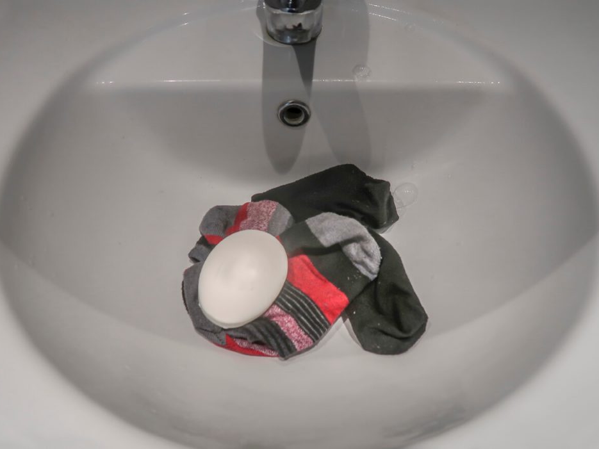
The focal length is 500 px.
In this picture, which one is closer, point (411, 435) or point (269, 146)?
point (411, 435)

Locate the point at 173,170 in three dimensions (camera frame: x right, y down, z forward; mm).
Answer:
(-156, -67, 614)

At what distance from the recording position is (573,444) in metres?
0.32

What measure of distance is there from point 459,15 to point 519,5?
0.07 metres

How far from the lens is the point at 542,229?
488 mm

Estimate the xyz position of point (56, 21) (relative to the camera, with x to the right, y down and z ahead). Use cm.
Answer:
(-27, -22, 55)

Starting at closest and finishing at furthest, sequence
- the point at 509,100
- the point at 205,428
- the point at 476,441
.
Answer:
the point at 476,441 → the point at 205,428 → the point at 509,100

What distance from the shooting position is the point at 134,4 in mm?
563

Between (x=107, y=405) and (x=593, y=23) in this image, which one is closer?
(x=107, y=405)

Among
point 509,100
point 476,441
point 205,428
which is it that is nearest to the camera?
point 476,441

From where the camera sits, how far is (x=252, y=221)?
0.59 m

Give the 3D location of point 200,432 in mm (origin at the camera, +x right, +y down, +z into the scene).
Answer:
(-77, 162, 385)

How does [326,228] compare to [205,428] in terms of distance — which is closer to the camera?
[205,428]

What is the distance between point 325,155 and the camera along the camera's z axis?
620 millimetres

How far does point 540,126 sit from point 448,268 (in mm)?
176

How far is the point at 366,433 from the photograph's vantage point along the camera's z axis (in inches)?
15.2

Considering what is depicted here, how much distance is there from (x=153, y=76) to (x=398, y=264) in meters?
0.34

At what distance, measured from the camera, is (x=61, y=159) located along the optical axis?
1.67 feet

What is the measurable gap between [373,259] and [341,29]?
26 centimetres

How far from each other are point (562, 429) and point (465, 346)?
0.14 meters

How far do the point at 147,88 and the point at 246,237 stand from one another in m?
0.20

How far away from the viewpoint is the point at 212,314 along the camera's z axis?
1.59 feet

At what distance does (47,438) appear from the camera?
326mm
